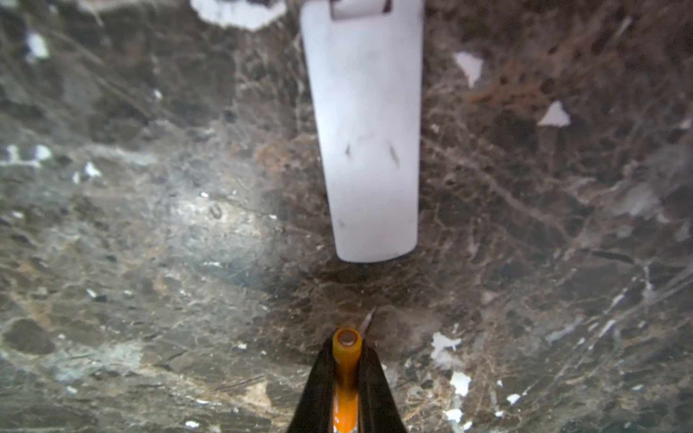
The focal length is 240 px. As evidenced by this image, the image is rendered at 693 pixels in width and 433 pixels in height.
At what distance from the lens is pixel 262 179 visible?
70 mm

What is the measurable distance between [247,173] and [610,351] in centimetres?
15.6

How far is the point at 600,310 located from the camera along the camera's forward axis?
0.092m

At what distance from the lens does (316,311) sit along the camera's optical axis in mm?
88

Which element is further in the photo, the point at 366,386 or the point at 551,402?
the point at 551,402

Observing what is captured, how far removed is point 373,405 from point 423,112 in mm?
73

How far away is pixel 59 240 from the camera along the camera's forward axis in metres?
0.075

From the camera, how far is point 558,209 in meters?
0.077

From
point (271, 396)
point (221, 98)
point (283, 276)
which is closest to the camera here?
point (221, 98)

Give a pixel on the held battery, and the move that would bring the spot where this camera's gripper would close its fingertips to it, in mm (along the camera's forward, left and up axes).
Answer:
(347, 339), offset (-7, -2, 11)

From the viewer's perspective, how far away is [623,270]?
0.282 feet

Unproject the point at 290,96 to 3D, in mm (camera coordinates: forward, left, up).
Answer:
(63, 14, 31)

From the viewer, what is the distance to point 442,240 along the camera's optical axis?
7.9 centimetres

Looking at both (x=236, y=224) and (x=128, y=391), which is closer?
(x=236, y=224)

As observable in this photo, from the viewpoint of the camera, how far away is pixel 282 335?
0.092 meters

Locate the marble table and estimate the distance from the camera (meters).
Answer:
(150, 224), 0.074 meters

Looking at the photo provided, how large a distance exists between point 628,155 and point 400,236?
0.070 m

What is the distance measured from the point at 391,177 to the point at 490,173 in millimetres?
31

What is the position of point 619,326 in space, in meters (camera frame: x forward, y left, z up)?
(0.095, -0.109, -0.037)
